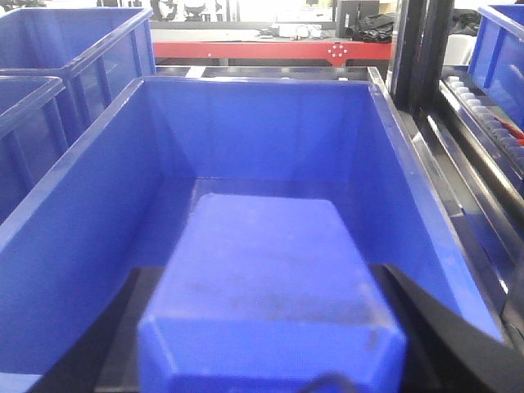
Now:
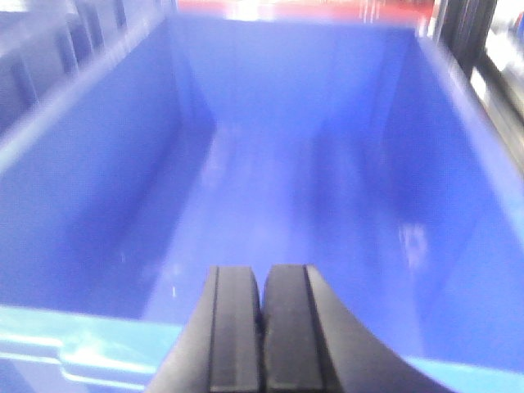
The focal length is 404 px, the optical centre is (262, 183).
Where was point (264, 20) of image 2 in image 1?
[235, 81]
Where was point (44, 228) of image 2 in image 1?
[41, 293]
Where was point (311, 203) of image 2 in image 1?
hidden
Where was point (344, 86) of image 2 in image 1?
[310, 135]
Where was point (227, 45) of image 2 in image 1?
[202, 104]
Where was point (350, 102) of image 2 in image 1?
[317, 149]
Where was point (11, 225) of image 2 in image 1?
[13, 294]
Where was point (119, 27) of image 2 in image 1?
[101, 87]
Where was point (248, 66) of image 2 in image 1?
[222, 122]
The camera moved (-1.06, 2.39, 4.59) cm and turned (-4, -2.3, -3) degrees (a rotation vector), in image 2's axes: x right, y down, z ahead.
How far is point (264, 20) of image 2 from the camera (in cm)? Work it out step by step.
Match in image 1: (235, 81)
Lens distortion: small
With the camera's turn undone = (235, 81) rotated by (4, 2.3, 3) degrees = (257, 50)
Disparity in y = 50 - 20 = 30 px
Pixels from centre = 50 - 183 = -133 px
Depth = (focal length * move down - pixels from centre * move ahead) / disparity = (404 * 2.39 - (-133) * 4.59) / 30 = (965.56 - (-610.47)) / 30 = 1576.03 / 30 = 52.5 cm
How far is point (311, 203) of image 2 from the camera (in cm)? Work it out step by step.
Match in image 1: hidden, so can't triangulate
Depth ≈ 50.2 cm
